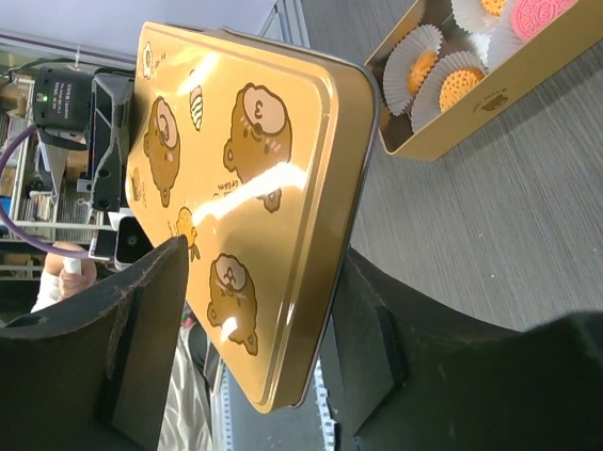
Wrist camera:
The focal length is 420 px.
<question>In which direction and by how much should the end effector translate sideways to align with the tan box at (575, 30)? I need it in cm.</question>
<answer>right 20.6</answer>
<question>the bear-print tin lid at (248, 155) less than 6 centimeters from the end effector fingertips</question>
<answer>Yes.</answer>
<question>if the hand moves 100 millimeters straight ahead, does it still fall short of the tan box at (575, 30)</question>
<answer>Yes.</answer>
